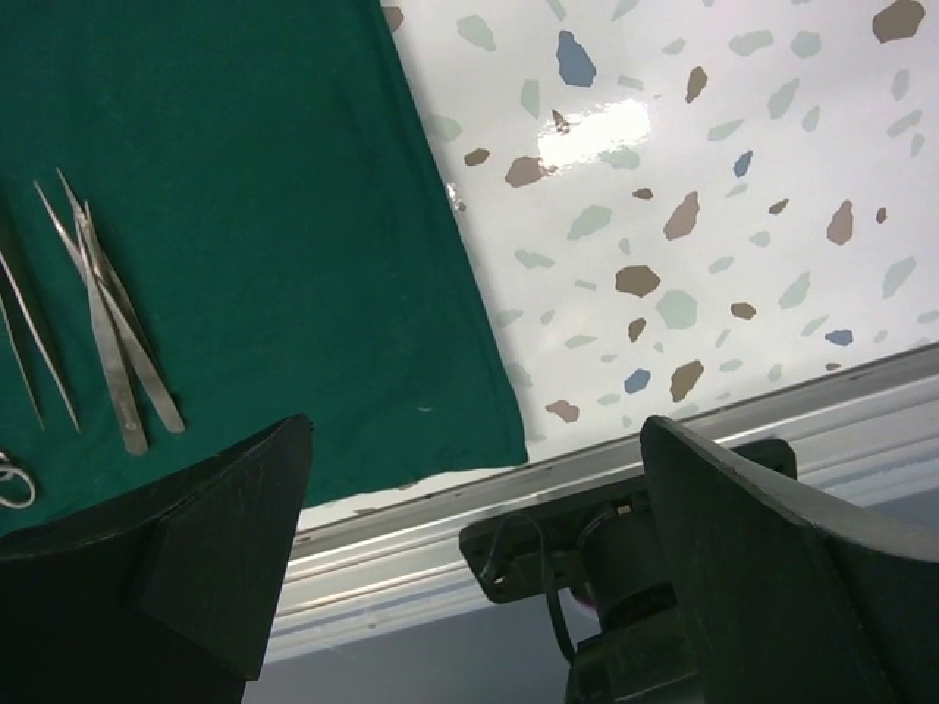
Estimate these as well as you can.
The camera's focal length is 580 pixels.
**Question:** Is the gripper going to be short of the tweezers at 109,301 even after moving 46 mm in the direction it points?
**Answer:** Yes.

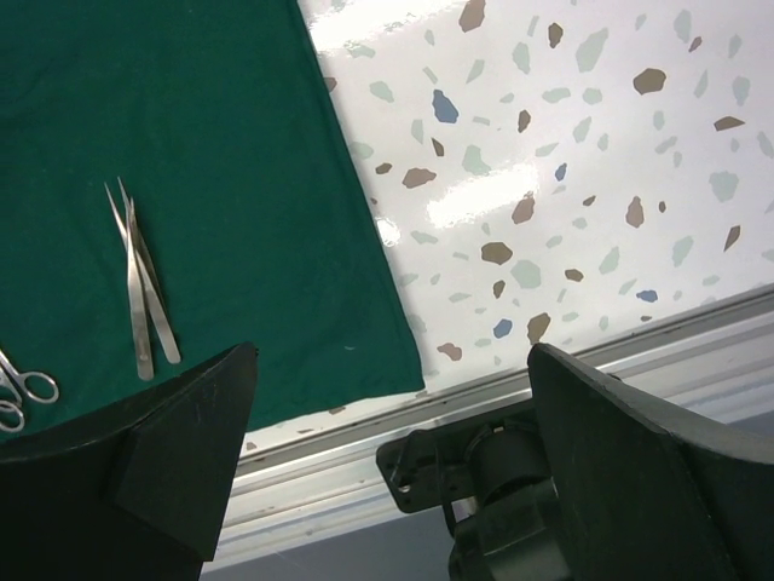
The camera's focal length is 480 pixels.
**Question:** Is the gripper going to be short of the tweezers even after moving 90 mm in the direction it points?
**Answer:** Yes.

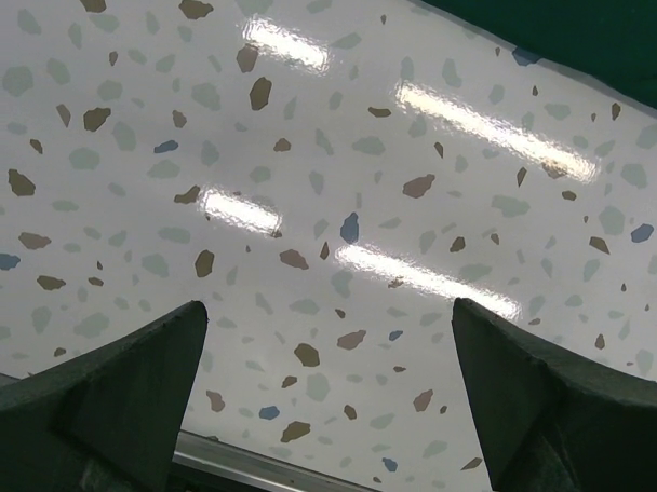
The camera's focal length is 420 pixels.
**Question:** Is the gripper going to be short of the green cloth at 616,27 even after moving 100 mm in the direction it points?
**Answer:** Yes.

